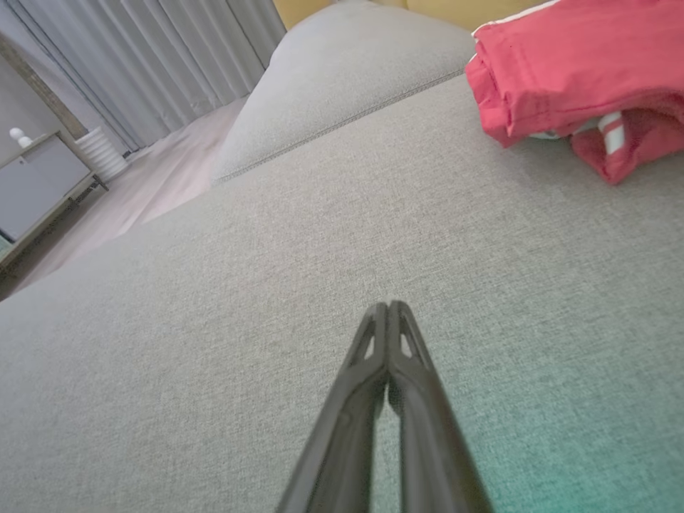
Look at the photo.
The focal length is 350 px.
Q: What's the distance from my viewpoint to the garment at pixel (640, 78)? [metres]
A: about 0.136 metres
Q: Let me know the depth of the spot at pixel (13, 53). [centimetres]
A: about 282.4 centimetres
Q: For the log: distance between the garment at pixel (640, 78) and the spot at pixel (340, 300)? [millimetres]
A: about 165 millimetres
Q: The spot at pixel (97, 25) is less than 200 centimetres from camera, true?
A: nope
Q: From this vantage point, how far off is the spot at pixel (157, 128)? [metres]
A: about 3.749 metres
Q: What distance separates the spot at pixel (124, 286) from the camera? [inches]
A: about 11.9 inches
